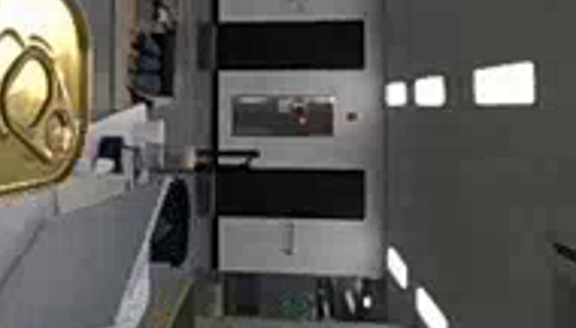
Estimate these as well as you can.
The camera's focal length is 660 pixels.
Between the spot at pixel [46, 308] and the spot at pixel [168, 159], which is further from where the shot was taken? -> spot at pixel [168, 159]
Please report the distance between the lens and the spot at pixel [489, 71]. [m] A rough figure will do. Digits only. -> 5.0
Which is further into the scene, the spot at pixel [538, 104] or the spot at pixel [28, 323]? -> spot at pixel [538, 104]
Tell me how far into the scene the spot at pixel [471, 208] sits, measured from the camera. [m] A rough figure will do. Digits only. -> 5.4
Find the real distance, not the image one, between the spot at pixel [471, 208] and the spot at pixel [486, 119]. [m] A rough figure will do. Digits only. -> 0.7
